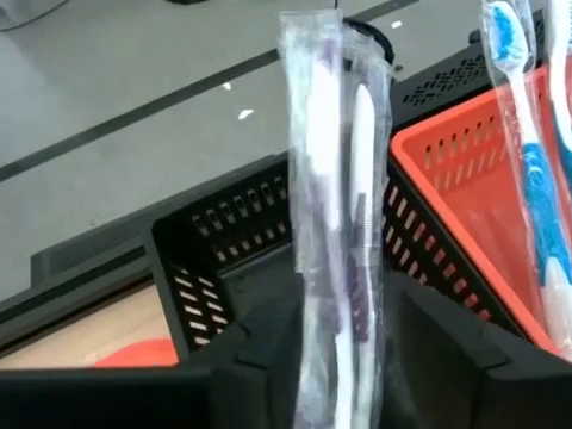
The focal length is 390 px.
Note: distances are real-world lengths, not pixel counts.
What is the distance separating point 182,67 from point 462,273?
1.654 metres

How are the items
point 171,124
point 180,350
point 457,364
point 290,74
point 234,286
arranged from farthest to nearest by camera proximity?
1. point 171,124
2. point 234,286
3. point 290,74
4. point 180,350
5. point 457,364

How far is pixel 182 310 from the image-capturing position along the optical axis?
0.152 m

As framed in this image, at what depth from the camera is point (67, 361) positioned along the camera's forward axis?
7.75 inches

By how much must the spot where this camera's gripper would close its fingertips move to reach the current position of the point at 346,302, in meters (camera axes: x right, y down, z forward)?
(0.006, 0.012, 0.034)

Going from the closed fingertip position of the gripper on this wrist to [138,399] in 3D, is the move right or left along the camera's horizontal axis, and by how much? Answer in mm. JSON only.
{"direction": "left", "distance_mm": 30}

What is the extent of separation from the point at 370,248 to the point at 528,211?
0.069 metres

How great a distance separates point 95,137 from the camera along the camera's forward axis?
4.873 ft

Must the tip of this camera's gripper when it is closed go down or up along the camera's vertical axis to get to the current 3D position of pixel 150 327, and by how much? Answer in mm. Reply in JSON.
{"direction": "down", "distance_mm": 37}

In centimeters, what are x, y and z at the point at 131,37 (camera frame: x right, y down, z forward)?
(-68.2, -78.5, 175.0)

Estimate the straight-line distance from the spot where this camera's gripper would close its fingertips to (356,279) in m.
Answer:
0.038

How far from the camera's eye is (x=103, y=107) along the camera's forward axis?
1.560m

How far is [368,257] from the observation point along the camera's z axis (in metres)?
0.146

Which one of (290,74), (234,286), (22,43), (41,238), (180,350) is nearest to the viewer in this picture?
(180,350)

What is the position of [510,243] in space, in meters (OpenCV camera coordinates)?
(0.113, 0.015, 0.188)

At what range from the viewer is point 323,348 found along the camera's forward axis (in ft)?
0.461

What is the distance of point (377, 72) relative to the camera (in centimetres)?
16.1

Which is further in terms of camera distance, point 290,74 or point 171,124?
point 171,124

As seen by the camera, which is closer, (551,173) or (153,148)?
(551,173)

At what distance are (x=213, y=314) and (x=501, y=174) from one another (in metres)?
0.168

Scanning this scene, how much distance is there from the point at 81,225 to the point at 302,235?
1335 mm

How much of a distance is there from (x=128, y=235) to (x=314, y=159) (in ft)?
1.890

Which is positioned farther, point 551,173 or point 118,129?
point 118,129

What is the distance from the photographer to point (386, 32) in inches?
58.05

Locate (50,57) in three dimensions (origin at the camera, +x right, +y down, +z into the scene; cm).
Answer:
(-104.7, -69.9, 177.4)

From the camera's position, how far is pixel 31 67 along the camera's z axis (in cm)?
176.2

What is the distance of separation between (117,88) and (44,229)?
63.7cm
